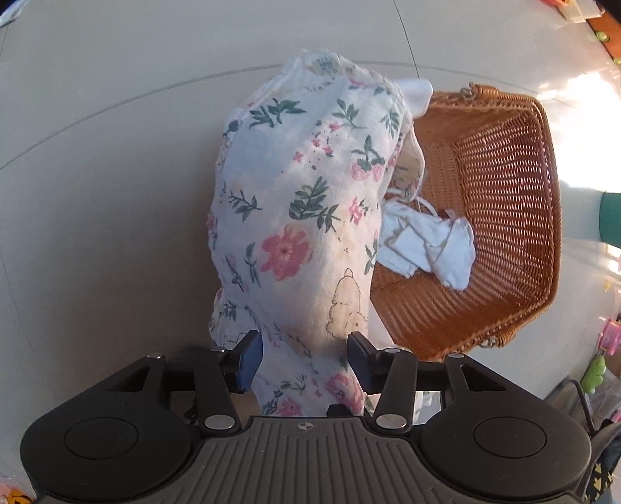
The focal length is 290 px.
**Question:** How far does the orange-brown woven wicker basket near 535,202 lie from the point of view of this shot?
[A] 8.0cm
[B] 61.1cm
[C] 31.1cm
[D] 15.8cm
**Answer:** C

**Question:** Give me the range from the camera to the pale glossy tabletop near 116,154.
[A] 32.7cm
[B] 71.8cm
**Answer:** A

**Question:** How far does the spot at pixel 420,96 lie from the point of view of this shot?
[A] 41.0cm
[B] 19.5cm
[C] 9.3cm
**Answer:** B

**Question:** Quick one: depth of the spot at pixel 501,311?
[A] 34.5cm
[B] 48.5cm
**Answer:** A

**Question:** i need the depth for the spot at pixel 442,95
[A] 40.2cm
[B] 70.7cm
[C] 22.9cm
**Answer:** C

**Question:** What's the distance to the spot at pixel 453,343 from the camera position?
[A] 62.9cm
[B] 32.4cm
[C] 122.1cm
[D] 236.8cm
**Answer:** B

